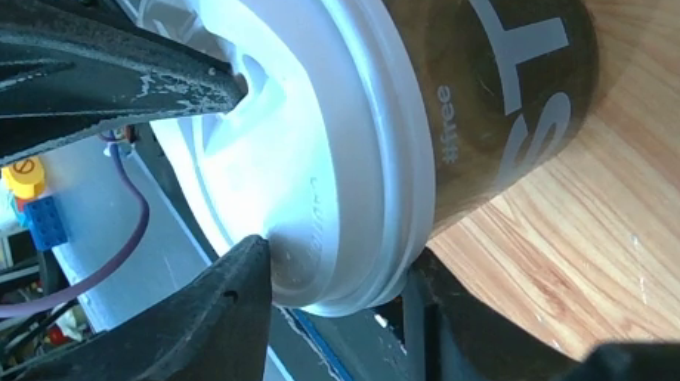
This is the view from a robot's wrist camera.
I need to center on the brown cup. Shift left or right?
Right!
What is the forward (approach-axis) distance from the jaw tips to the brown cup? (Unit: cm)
Estimated 3.6 cm.
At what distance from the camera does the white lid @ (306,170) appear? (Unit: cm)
That's 11.7 cm.
